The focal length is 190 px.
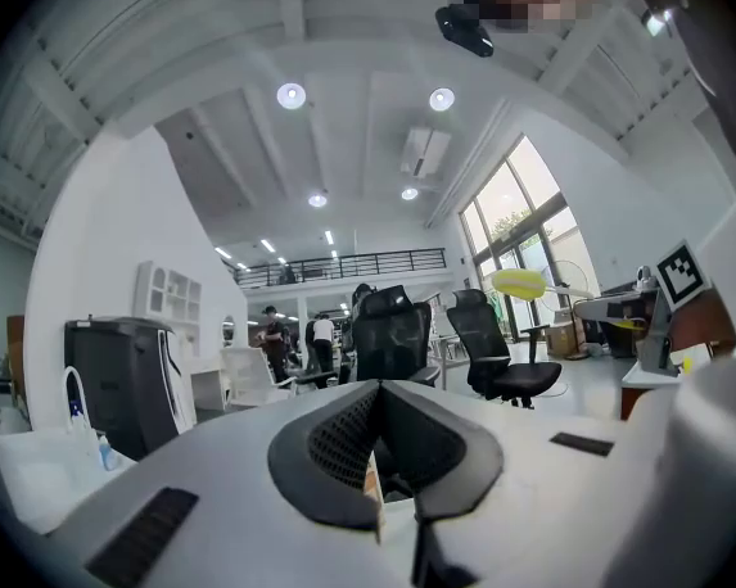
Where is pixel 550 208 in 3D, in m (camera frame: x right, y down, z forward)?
(3.489, -1.619, 2.638)

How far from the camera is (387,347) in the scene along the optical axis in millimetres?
1082

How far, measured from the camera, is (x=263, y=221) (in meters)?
6.24

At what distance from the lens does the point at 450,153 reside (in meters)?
4.38

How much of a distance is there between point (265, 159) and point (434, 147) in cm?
461.4

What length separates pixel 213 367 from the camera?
2.28m

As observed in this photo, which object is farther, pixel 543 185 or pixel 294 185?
pixel 294 185

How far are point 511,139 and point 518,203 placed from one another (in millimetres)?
1536

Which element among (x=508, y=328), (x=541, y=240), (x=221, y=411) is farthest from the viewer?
(x=508, y=328)

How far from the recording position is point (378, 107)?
11.188ft

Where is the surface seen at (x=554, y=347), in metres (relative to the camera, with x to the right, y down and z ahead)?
(3.023, 0.914, 2.350)

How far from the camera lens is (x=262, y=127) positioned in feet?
11.60

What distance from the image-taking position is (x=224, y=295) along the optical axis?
10.597 ft

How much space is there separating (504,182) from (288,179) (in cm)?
616.4

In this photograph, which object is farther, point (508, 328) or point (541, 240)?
point (508, 328)

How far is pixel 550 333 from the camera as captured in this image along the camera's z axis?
7.982 feet

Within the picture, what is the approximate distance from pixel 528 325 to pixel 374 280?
14.336 ft

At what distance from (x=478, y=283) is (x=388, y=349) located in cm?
536.6

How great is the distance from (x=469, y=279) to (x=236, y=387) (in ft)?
19.50

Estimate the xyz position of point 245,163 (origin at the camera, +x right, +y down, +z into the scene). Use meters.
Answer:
(-3.558, -3.699, 4.415)

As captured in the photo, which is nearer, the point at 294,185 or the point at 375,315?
the point at 375,315

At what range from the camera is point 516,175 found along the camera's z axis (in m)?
3.22

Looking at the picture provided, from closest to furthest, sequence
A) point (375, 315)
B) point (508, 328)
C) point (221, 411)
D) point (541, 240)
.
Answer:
point (375, 315) < point (221, 411) < point (541, 240) < point (508, 328)
